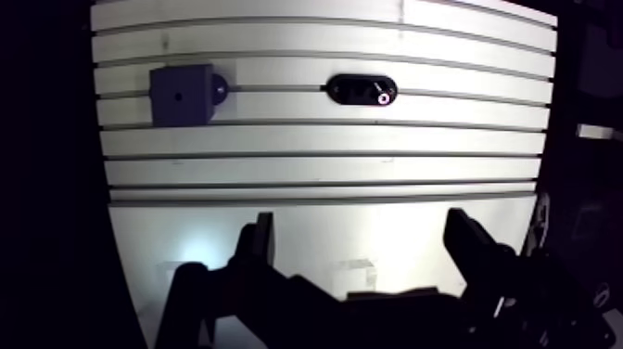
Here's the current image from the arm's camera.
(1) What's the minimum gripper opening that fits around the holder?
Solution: 1.8 inches.
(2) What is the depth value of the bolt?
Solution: 19.7 inches.
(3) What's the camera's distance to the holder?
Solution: 19.7 inches.
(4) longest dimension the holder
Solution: 4.5 inches.
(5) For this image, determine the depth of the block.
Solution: 16.8 inches.
